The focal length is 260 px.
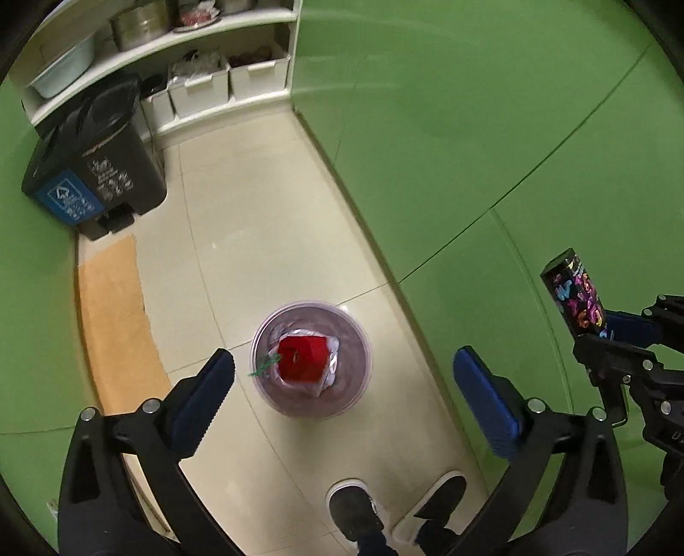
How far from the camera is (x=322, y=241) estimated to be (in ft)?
2.371

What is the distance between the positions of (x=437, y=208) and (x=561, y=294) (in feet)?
1.151

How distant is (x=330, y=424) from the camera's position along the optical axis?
574 mm

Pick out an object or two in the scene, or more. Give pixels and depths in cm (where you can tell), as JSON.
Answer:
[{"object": "tan mat", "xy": [113, 317]}, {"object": "small purple waste bin", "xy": [311, 358], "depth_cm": 54.6}, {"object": "blue recycling label", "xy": [70, 198]}]

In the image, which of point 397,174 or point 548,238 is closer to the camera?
point 548,238

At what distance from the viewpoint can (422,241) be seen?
0.500 m

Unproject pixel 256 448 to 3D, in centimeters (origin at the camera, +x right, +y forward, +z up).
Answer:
(-20.8, 52.1, -41.9)

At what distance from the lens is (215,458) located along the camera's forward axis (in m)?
0.488

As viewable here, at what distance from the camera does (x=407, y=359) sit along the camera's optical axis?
25.91 inches

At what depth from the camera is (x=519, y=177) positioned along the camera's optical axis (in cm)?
25.1

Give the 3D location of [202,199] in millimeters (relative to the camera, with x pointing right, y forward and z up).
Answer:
(-425, 700, 237)

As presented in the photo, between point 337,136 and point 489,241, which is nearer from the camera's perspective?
point 489,241

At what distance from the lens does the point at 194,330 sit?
58.5 cm

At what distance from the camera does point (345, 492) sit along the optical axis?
1.598 ft

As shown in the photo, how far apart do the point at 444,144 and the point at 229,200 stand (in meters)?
0.616

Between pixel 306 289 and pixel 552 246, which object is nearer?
pixel 552 246

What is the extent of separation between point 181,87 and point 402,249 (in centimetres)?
84.9

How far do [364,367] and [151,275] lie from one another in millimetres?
617
